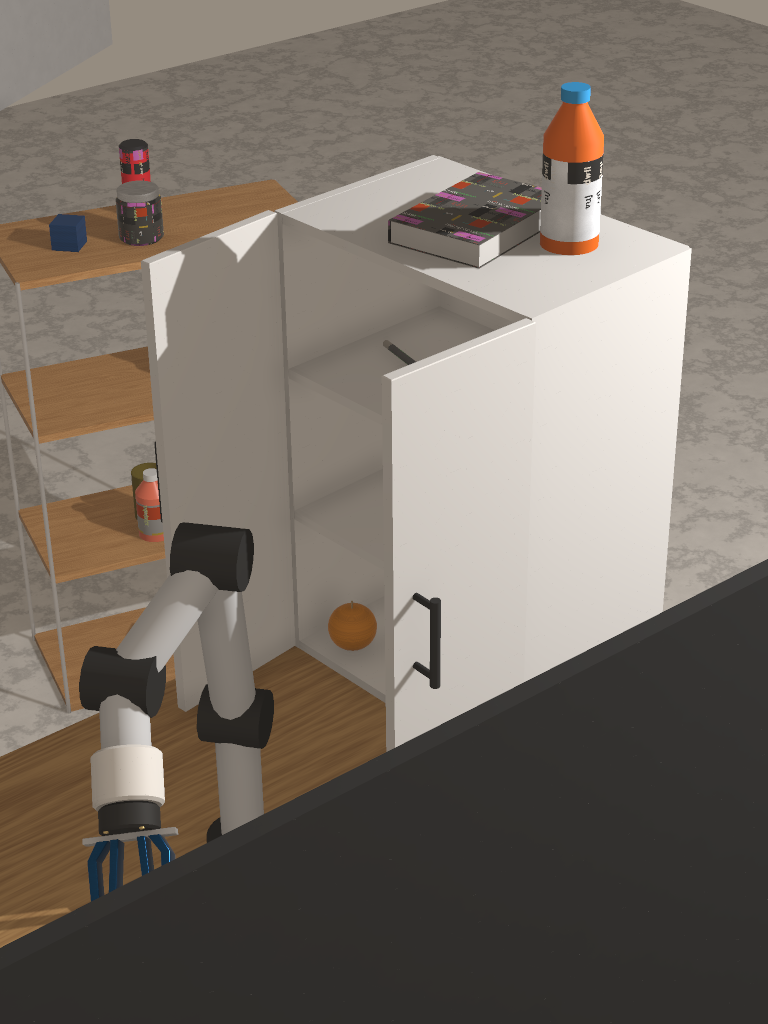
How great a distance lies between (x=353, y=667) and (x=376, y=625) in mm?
62

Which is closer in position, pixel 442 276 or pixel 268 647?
pixel 442 276

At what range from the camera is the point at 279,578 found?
7.644ft

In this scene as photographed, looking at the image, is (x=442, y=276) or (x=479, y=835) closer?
(x=479, y=835)

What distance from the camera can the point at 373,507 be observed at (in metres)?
2.30

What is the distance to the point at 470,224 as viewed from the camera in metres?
1.99

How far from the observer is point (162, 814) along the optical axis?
2.13 metres

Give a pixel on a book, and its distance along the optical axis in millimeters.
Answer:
(470, 220), 2003 millimeters

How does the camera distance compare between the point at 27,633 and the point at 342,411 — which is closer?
the point at 342,411

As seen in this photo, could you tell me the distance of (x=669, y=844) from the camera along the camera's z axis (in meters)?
1.89

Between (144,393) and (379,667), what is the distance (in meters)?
1.33

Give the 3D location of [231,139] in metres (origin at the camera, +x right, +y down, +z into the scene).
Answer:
(-0.524, -1.279, 6.473)

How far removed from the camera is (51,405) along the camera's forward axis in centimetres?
349.5

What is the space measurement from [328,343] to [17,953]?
101.5cm

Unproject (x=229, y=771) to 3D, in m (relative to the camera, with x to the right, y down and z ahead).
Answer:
(-0.162, 0.272, 1.978)

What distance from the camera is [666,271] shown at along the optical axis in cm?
198.4

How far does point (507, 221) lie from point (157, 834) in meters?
0.74

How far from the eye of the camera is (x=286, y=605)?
235.9cm
